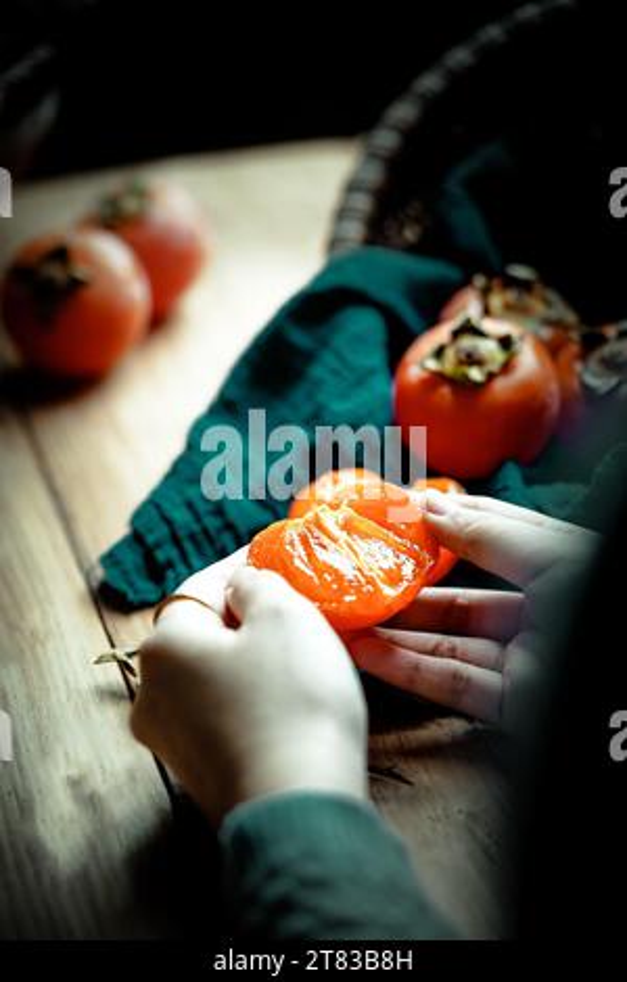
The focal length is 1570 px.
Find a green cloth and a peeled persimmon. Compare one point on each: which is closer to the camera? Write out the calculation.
Green cloth: pixel (291, 391), depth: about 72.7 cm
Peeled persimmon: pixel (343, 565), depth: about 56.7 cm
Comparison: 56.7 < 72.7
Answer: peeled persimmon
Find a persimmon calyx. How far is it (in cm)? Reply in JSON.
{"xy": [471, 354], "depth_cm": 67.5}
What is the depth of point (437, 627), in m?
0.608
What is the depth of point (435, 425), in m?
0.678
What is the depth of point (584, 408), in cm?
70.4
